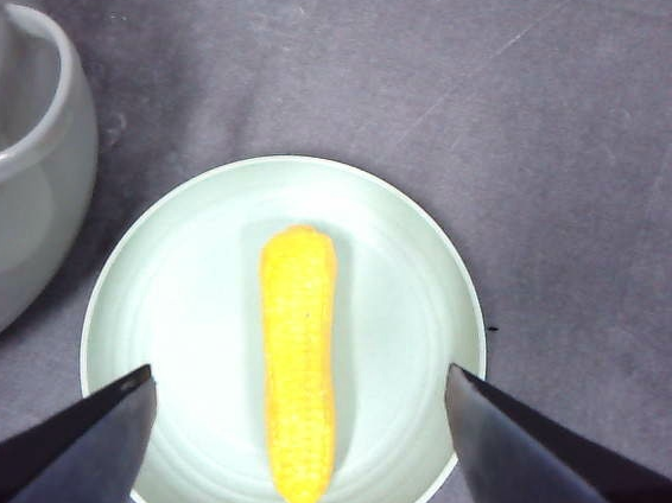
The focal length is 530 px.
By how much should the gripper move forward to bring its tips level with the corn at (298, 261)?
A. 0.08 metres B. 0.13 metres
B.
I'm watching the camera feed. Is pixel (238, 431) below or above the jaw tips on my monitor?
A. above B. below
B.
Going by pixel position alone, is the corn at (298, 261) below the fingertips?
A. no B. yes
A.
